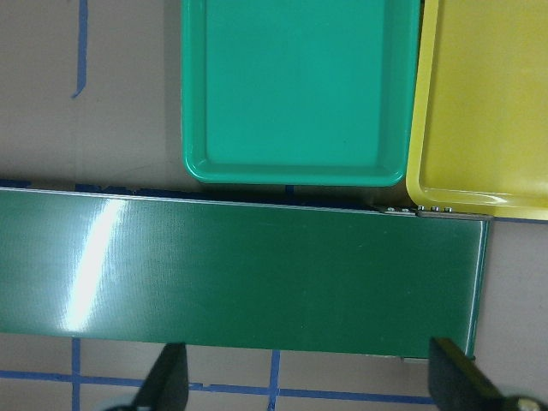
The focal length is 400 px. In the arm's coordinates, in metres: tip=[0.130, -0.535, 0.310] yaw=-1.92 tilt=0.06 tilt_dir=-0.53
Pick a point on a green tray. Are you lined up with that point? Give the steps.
Green tray: at (300, 86)
Going straight down, the gripper lands at: (286, 248)
Gap right in the image ≈ 0.021 m
Gap up in the image ≈ 0.176 m
Image right, in the arm's axes = (cos(yaw), sin(yaw)) = (cos(-1.92), sin(-1.92)) = (-0.342, -0.940)
Image up, in the arm's axes = (-sin(yaw), cos(yaw)) = (0.940, -0.342)
Move = gap right × image right + gap up × image up = 0.021 × (-0.342, -0.940) + 0.176 × (0.940, -0.342) = (0.158, -0.080) m
Goal = tip + move = (0.130, -0.535) + (0.158, -0.080) = (0.288, -0.615) m
Distance to move = √(0.158² + (-0.080)²) = 0.177 m
Lined up (within 0.02 m)? 0.177 ≥ 0.02, so no
